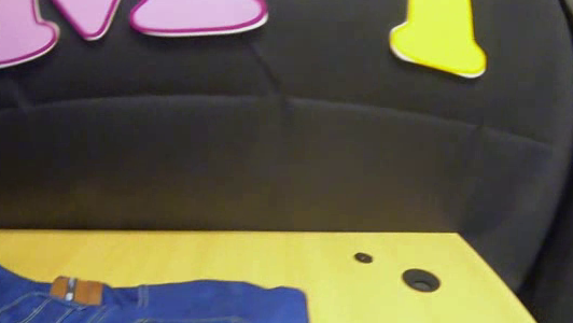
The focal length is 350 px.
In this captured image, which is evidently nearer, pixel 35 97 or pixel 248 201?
pixel 35 97

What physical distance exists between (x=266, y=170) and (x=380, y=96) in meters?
0.191

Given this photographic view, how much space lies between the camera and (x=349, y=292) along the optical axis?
0.380 metres

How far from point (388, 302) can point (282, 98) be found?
29.7 centimetres

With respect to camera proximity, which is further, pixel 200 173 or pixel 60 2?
pixel 200 173

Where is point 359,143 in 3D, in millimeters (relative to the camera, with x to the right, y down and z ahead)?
(98, -30, 460)

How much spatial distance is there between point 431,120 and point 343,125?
0.133 metres

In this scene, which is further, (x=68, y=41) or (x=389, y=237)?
(x=389, y=237)

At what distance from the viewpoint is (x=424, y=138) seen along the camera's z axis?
46.8 cm

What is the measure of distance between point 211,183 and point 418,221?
1.099ft

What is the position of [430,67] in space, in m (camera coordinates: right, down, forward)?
(0.198, -0.152, 0.425)

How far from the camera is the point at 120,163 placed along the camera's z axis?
425mm

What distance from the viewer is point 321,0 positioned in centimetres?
37.4

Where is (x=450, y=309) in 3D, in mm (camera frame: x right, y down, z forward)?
(212, 179, 352)

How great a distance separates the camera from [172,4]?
346mm

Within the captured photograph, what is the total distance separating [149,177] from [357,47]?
0.334 meters

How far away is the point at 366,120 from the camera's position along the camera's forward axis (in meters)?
0.446

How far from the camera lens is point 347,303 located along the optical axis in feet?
1.178

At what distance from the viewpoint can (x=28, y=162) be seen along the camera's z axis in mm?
393

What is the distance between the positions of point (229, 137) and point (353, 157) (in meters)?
0.168

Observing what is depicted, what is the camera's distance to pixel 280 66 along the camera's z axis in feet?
1.313
